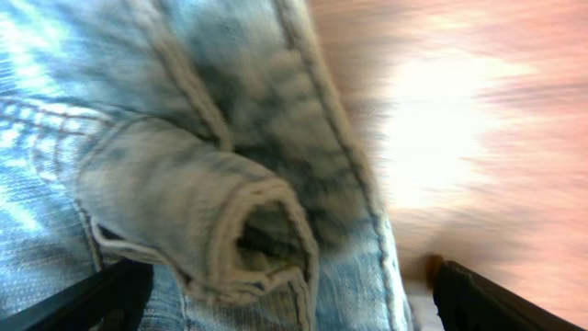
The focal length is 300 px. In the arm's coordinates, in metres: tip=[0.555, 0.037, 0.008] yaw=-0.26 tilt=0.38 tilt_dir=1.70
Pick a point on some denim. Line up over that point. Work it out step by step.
Denim: at (185, 166)
Going straight down, the gripper lands at: (292, 272)
Error right in the picture ≈ -0.028 m
Error up in the picture ≈ 0.034 m
Picture right, in the arm's axes = (cos(yaw), sin(yaw)) = (cos(-0.26), sin(-0.26)) = (0.966, -0.257)
Picture up, in the arm's axes = (-sin(yaw), cos(yaw)) = (0.257, 0.966)
Move = error right × picture right + error up × picture up = -0.028 × (0.966, -0.257) + 0.034 × (0.257, 0.966) = (-0.018, 0.040) m
Goal = tip + move = (0.555, 0.037) + (-0.018, 0.040) = (0.537, 0.077) m
Length of the move = √((-0.018)² + 0.040²) = 0.044 m
Lined up already (within 0.02 m)? 0.044 ≥ 0.02, so no
